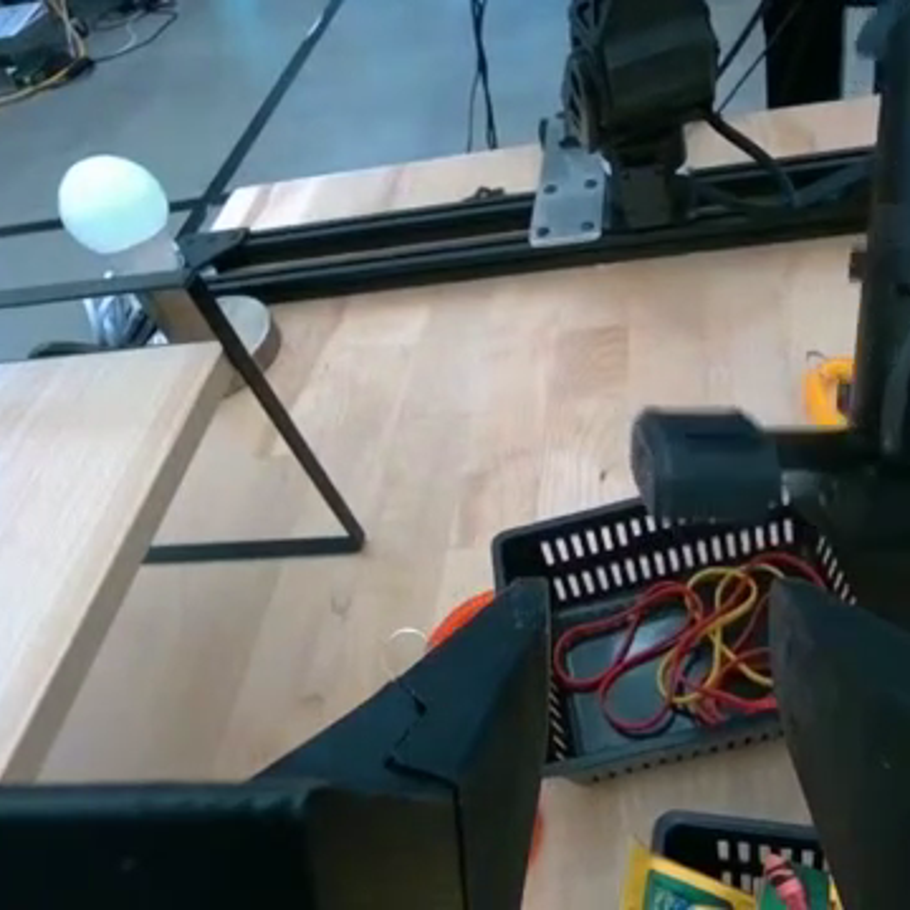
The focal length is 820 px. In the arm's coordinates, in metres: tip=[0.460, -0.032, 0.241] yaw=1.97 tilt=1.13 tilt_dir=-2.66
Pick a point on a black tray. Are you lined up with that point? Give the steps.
Black tray: at (676, 635)
Spot straight below the gripper: below the image
Gap right in the image ≈ -0.006 m
Gap up in the image ≈ 0.139 m
Image right, in the arm's axes = (cos(yaw), sin(yaw)) = (cos(1.97), sin(1.97)) = (-0.389, 0.921)
Image up, in the arm's axes = (-sin(yaw), cos(yaw)) = (-0.921, -0.389)
Move = gap right · image right + gap up · image up = -0.006 · (-0.389, 0.921) + 0.139 · (-0.921, -0.389) = (-0.126, -0.060) m
Target = tip + move = (0.460, -0.032) + (-0.126, -0.060) = (0.334, -0.092) m
Length of the move = √((-0.126)² + (-0.060)²) = 0.140 m
Lined up (within 0.02 m)? 0.140 ≥ 0.02, so no
